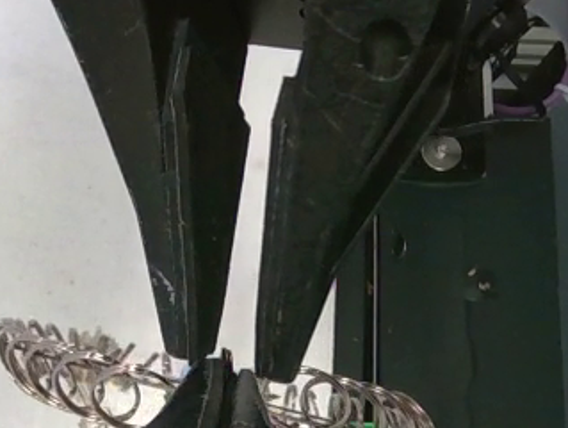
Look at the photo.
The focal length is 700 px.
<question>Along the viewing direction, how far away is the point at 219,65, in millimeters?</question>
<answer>That's 146 millimeters.</answer>
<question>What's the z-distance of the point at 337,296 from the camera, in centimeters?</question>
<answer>51.0 centimeters.</answer>
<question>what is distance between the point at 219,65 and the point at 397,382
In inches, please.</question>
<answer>They're about 15.3 inches apart.</answer>
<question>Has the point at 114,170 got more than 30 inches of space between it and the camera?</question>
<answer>No</answer>
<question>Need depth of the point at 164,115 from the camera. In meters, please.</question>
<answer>Its depth is about 0.130 meters.</answer>
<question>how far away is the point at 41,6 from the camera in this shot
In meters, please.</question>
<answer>Roughly 0.565 meters.</answer>
